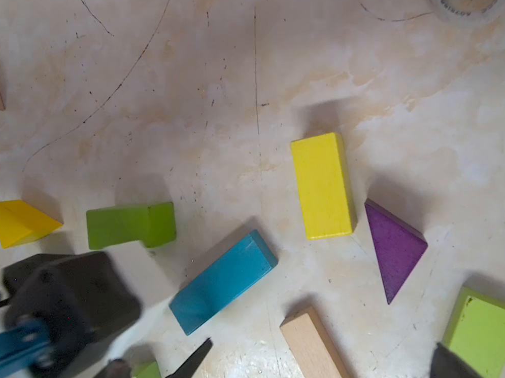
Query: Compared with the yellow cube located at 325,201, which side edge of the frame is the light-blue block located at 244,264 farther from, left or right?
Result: right
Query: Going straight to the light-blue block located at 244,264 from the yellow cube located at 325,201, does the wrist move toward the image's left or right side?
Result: left
